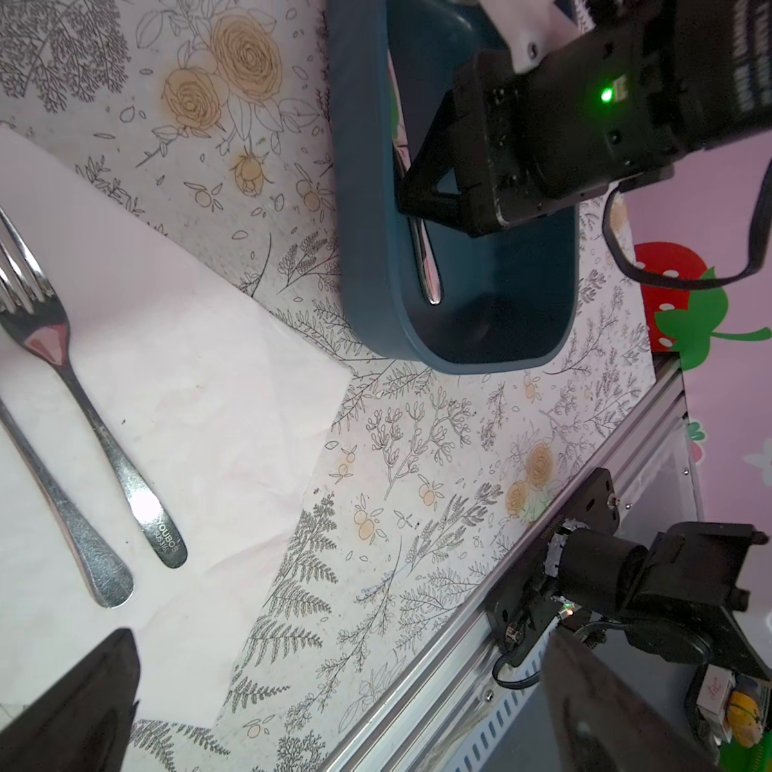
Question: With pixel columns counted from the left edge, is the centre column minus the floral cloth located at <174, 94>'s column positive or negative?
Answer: positive

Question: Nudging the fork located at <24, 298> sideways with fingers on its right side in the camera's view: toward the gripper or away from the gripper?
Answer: away from the gripper

